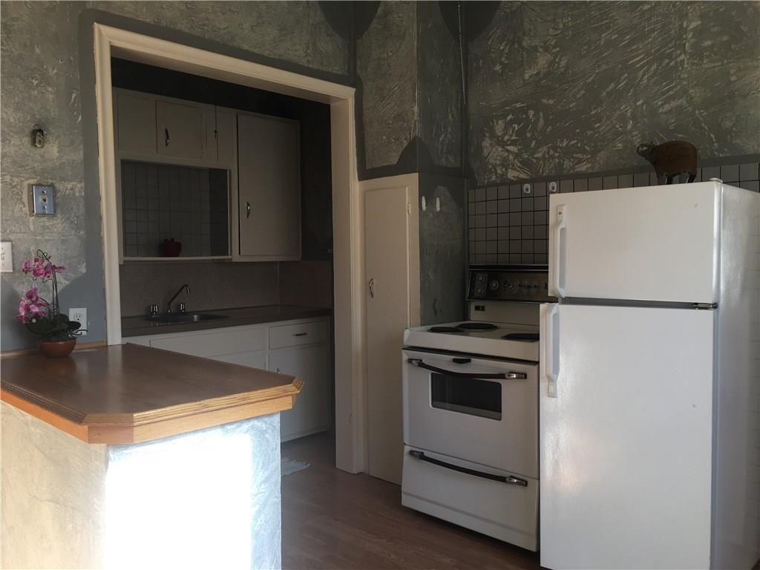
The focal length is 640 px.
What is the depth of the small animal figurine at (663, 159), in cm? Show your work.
Edge pixels: (637, 153), (698, 153)
Actual size ≈ 22.2 cm
Apparent size = 698 - 637 = 61 px
Distance from the camera = focal length · actual size / apparent size = 640 · 22.2 / 61 = 232.9 cm
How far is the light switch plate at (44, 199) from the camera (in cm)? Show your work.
Edge pixels: (43, 183), (43, 216)
Actual size ≈ 12.5 cm
Apparent size = 216 - 183 = 33 px
Distance from the camera = focal length · actual size / apparent size = 640 · 12.5 / 33 = 242.4 cm
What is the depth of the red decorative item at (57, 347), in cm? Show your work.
Edge pixels: (39, 348), (76, 344)
Actual size ≈ 14.1 cm
Apparent size = √((76 - 39)² + (348 - 344)²) = 37 px
Distance from the camera = focal length · actual size / apparent size = 640 · 14.1 / 37 = 243.9 cm
